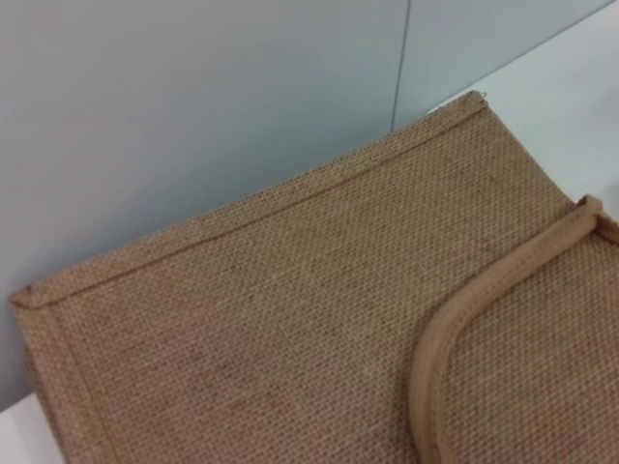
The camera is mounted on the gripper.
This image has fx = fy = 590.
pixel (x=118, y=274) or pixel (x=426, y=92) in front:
pixel (x=118, y=274)
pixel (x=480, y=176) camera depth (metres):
0.291
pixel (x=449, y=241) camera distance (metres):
0.271
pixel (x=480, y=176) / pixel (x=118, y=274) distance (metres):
0.176
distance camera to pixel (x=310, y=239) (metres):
0.268
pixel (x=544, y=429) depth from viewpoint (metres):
0.225
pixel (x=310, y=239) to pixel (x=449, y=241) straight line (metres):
0.064
